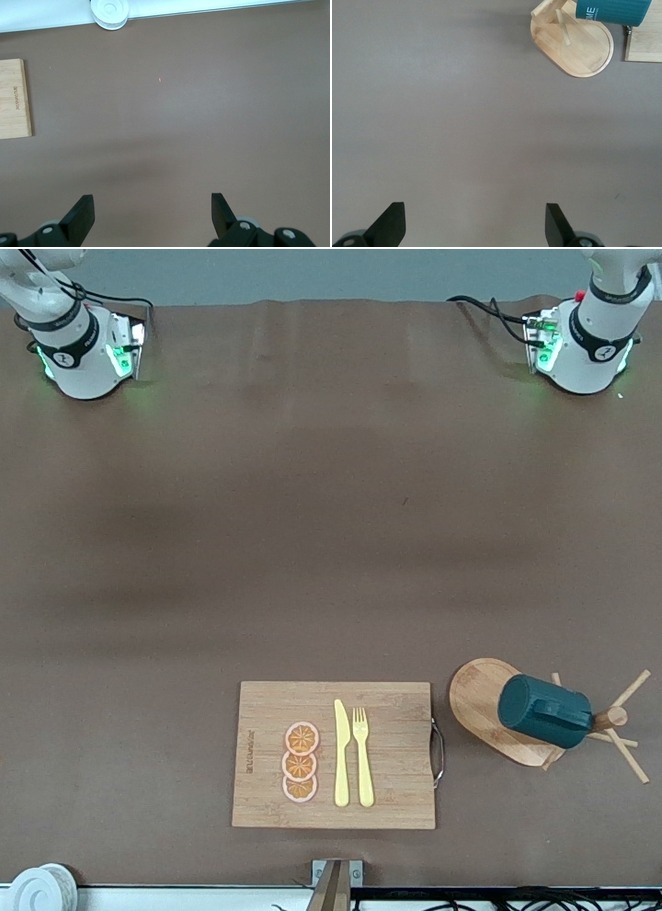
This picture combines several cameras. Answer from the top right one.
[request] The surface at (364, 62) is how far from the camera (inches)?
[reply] 24.3 in
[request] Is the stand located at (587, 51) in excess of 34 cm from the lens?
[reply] Yes
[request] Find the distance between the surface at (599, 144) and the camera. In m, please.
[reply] 0.633 m
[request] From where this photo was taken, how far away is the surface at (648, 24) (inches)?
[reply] 22.3 in
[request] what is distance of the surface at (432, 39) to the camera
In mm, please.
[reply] 604 mm
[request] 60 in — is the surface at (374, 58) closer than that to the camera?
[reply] Yes
